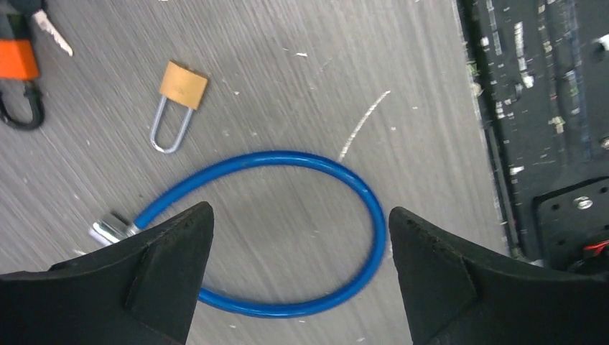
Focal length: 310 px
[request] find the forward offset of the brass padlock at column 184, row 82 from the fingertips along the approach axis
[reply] 4.5 in
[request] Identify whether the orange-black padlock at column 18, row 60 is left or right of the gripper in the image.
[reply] left
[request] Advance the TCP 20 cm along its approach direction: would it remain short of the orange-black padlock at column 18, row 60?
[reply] no
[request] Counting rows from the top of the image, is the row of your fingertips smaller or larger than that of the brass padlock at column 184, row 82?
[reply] larger
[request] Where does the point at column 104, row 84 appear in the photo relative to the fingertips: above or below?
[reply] above
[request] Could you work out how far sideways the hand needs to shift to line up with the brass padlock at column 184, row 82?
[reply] left 3.3 in
